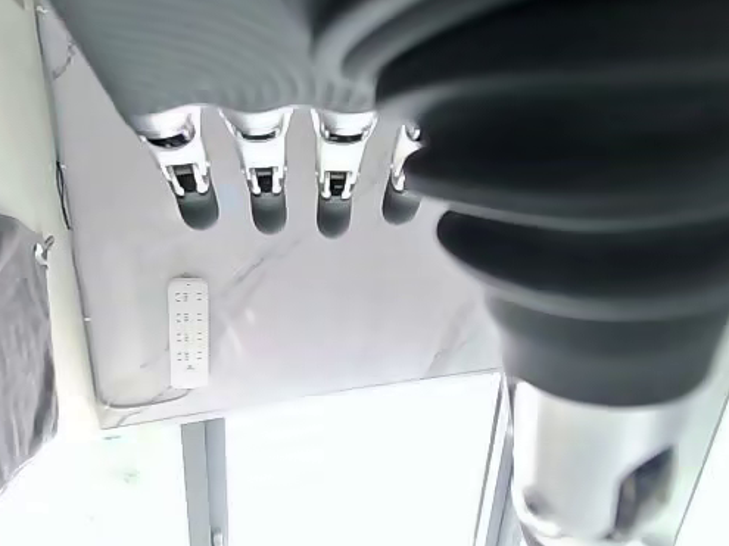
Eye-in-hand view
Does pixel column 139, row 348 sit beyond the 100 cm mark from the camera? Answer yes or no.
no

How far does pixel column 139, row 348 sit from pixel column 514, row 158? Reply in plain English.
I get 87.6 cm.

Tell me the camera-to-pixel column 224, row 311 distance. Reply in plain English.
Roughly 85.6 cm.

